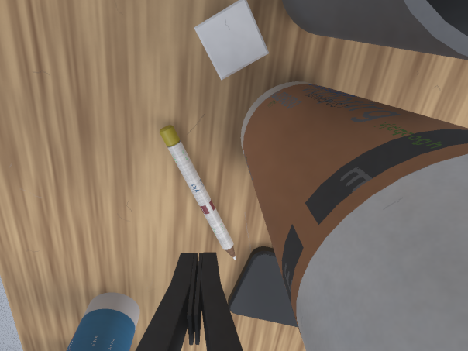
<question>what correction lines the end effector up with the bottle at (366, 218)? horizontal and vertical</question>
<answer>3.6 cm to the right; 7.4 cm up.</answer>
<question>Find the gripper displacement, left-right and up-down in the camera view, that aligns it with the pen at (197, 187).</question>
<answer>0.4 cm to the left; 1.9 cm up.</answer>
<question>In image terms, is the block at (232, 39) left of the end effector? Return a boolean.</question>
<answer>False</answer>
